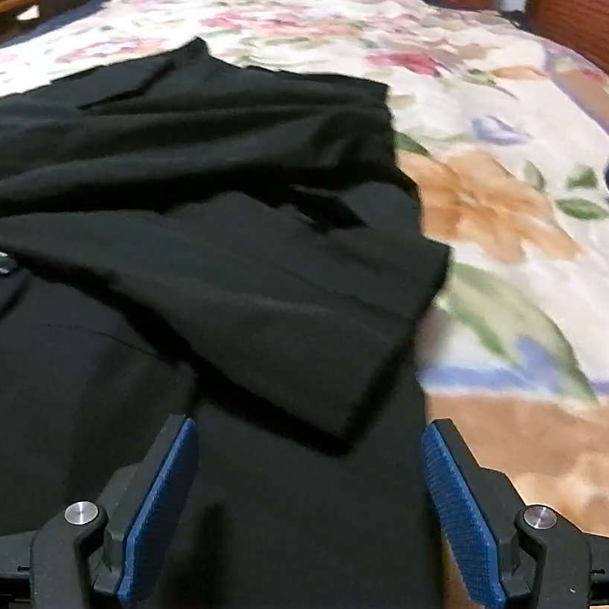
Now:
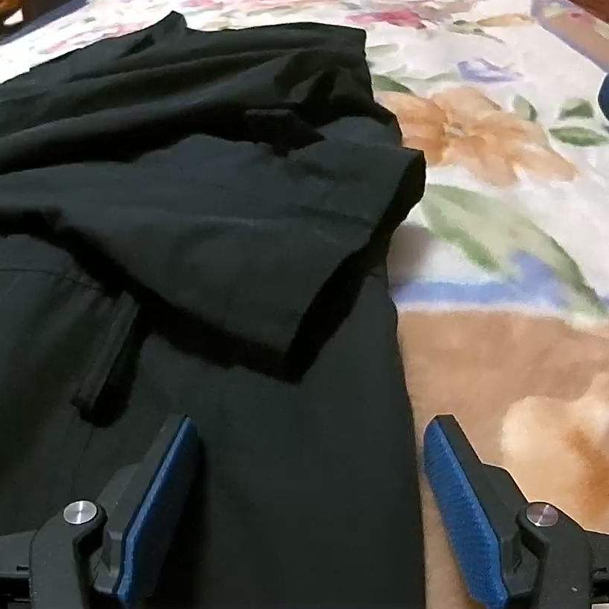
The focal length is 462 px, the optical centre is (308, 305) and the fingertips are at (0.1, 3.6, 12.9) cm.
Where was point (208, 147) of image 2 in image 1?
[246, 209]
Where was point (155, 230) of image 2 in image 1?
[216, 309]
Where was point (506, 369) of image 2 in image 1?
[509, 448]
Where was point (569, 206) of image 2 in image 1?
[570, 287]
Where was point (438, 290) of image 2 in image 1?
[455, 375]
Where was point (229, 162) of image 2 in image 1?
[273, 235]
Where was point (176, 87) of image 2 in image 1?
[208, 135]
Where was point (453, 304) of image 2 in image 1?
[468, 388]
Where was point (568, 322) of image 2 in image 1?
[561, 407]
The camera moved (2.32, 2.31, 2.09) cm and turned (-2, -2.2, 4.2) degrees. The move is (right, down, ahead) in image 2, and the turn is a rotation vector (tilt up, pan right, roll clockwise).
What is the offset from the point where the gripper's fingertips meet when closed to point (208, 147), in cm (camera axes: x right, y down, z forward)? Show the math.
Same point in image 1: (246, 209)
Lens distortion: too large to triangulate
Depth by eye ≈ 21.4 cm
Right of the camera ≈ -4.9 cm
Down from the camera ≈ -7.8 cm
Offset = (right, down, depth) - fingertips = (-4.9, -7.8, 21.4) - (0.1, 3.6, 12.9) = (-5.0, -11.4, 8.5) cm
Between the fingers? no
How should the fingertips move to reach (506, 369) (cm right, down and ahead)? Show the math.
Same point in image 1: (509, 448)
Lens distortion: too large to triangulate
Depth by eye ≈ 13.6 cm
Right of the camera ≈ 6.3 cm
Down from the camera ≈ 2.0 cm
Offset = (right, down, depth) - fingertips = (6.3, 2.0, 13.6) - (0.1, 3.6, 12.9) = (6.2, -1.6, 0.7) cm
Between the fingers? no
